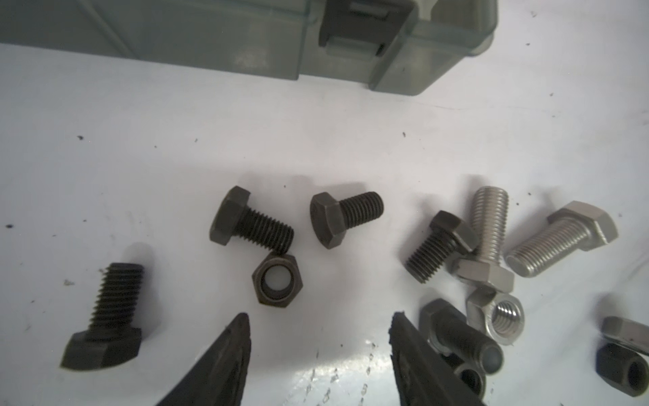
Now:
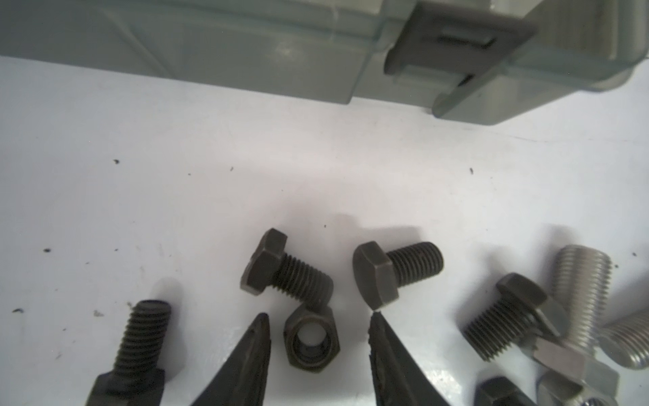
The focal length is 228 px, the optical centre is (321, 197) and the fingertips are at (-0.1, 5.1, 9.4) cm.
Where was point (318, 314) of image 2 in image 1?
[281, 257]
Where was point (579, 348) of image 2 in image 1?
[488, 261]
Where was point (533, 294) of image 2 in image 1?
[452, 222]
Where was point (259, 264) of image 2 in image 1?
[224, 210]
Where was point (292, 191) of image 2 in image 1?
[254, 157]
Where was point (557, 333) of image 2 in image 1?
[470, 249]
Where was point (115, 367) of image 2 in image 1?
[91, 321]
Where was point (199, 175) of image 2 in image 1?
[164, 148]
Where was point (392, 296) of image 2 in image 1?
[341, 231]
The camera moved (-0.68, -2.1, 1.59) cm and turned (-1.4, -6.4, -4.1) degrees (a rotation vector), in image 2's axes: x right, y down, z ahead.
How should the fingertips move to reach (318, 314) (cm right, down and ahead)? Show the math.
Match in image 1: (281, 257)
Lens distortion: small
With the camera's turn undone = (281, 257) rotated by (1.4, 6.4, 4.1) degrees = (303, 248)
Disparity in y = 248 - 314 = -66 px
Pixels from centre = 248 - 197 = 51 px
Depth = (focal length * move down - pixels from centre * move ahead) / disparity = (228 * (-2.1) - 51 * 1.59) / (-66) = (-478.8 - 81.09) / (-66) = -559.89 / (-66) = 8.5 cm
Right of the camera ≈ -0.1 cm
Down from the camera ≈ 4.1 cm
From the fingertips = (right, down, depth) - fingertips = (-0.1, 4.1, 8.5) - (-0.1, 5.1, 9.4) = (0.0, -1.0, -0.9) cm
Would closing now pinch that exact spot? maybe
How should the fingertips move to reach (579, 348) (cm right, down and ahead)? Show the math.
Match in image 1: (488, 261)
Lens distortion: small
With the camera's turn undone = (488, 261) rotated by (1.4, 6.4, 4.1) degrees = (524, 274)
Disparity in y = 274 - 348 = -74 px
Pixels from centre = 274 - 197 = 77 px
Depth = (focal length * move down - pixels from centre * move ahead) / disparity = (228 * (-2.1) - 77 * 1.59) / (-74) = (-478.8 - 122.43) / (-74) = -601.23 / (-74) = 8.1 cm
Right of the camera ≈ 9.2 cm
Down from the camera ≈ 5.1 cm
From the fingertips = (right, down, depth) - fingertips = (9.2, 5.1, 8.1) - (-0.1, 5.1, 9.4) = (9.3, 0.0, -1.3) cm
Would closing now pinch that exact spot? no
